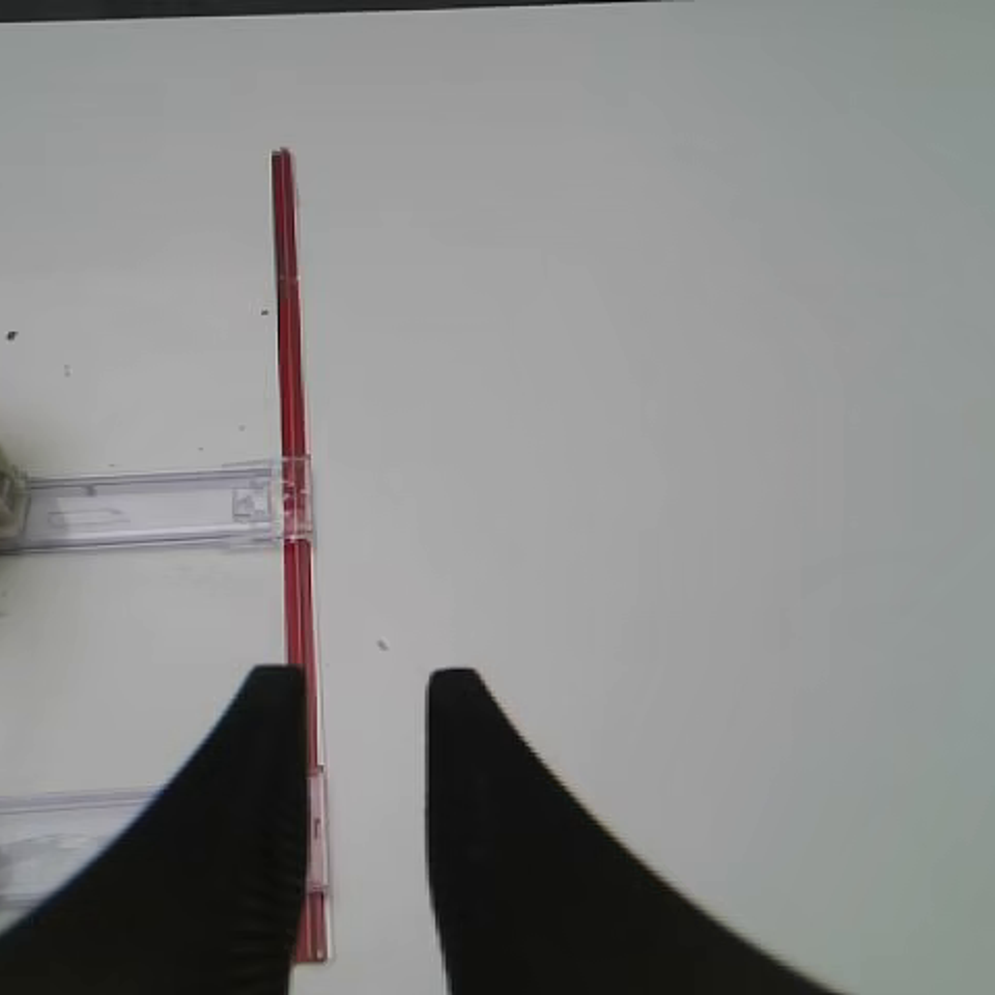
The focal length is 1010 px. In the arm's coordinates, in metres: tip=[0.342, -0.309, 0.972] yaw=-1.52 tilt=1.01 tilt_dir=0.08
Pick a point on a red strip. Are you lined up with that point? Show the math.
Red strip: at (301, 633)
Where the gripper would land if lowered straight down: (387, 966)
Error right in the image ≈ -0.026 m
Error up in the image ≈ 0.096 m
Image right, in the arm's axes = (cos(yaw), sin(yaw)) = (cos(-1.52), sin(-1.52)) = (0.051, -0.999)
Image up, in the arm's axes = (-sin(yaw), cos(yaw)) = (0.999, 0.051)
Move = error right * image right + error up * image up = -0.026 * (0.051, -0.999) + 0.096 * (0.999, 0.051) = (0.095, 0.031) m
Goal = tip + move = (0.342, -0.309) + (0.095, 0.031) = (0.437, -0.278) m
Length of the move = sqrt(0.095^2 + 0.031^2) = 0.100 m
Lined up (within 0.02 m)? 0.100 >= 0.02, so no
